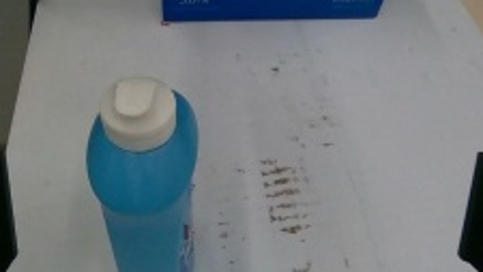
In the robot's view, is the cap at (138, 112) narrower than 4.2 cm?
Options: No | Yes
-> Yes
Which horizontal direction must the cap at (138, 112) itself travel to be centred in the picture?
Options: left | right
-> right
